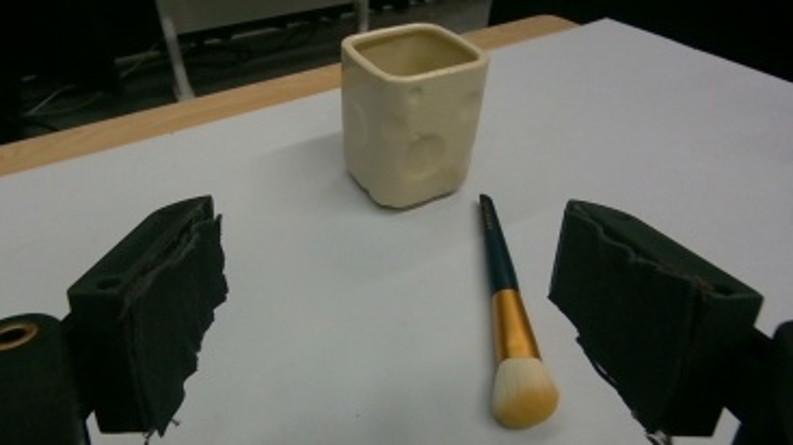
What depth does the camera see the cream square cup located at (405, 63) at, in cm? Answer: The cream square cup located at (405, 63) sits about 35.5cm away.
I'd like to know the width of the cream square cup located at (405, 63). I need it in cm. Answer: Roughly 9.2cm.
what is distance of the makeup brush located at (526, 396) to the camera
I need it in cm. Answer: About 22.1cm from the camera.
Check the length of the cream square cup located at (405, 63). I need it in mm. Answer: I'd put the cream square cup located at (405, 63) at 131mm.
